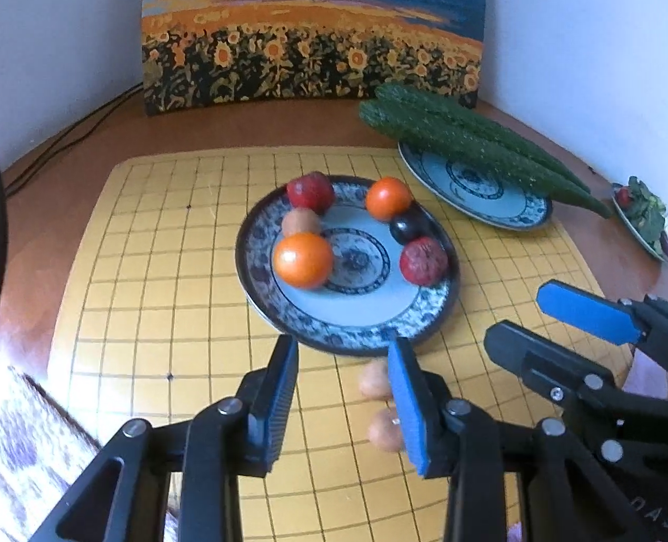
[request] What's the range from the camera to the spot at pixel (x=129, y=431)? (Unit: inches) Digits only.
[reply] 2.5
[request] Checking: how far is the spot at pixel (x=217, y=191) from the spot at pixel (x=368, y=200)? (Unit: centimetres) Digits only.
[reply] 12.1
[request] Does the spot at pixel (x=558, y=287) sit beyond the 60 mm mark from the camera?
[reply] yes
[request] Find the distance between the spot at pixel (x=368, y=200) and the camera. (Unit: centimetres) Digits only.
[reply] 22.6
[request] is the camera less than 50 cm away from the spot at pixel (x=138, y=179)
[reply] yes
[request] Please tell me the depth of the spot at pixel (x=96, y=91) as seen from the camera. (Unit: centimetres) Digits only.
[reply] 30.4
